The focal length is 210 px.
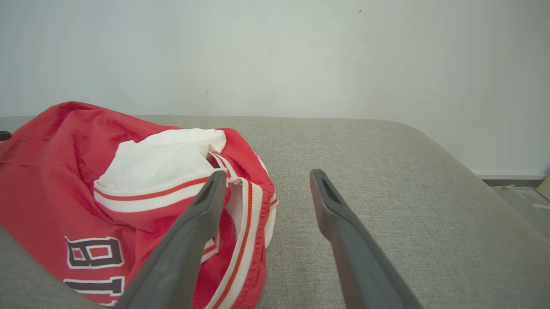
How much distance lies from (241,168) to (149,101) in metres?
0.56

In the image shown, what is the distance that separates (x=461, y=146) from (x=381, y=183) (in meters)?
0.68

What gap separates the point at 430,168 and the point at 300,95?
0.40 metres

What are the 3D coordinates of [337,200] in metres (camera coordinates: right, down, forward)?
(0.027, 0.013, 0.092)

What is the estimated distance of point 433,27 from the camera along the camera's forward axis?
51.7 cm

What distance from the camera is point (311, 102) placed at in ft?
2.04

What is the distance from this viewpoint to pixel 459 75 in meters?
0.58

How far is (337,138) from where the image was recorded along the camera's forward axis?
0.37 metres

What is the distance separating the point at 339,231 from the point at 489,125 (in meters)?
0.92

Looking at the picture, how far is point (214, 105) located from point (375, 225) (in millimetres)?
549

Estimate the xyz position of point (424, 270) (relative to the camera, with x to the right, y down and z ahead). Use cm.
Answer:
(13.5, 9.1, 18.6)

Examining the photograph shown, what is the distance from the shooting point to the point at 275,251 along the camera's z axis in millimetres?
195

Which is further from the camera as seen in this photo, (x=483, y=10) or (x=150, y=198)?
(x=483, y=10)

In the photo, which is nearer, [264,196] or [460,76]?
[264,196]

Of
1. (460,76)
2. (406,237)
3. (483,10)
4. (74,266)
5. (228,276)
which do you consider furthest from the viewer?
(460,76)

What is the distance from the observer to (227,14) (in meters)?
0.49

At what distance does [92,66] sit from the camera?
54.4 centimetres

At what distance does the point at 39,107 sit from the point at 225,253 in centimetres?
83.7

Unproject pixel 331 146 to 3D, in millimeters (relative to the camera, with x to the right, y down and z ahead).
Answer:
(91, -39, 341)

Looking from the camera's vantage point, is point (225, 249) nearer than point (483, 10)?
Yes

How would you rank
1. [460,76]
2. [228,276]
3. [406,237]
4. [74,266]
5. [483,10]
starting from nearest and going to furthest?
[228,276] → [74,266] → [406,237] → [483,10] → [460,76]

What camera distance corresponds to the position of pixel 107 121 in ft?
0.90

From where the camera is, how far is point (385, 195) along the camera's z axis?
0.26 m
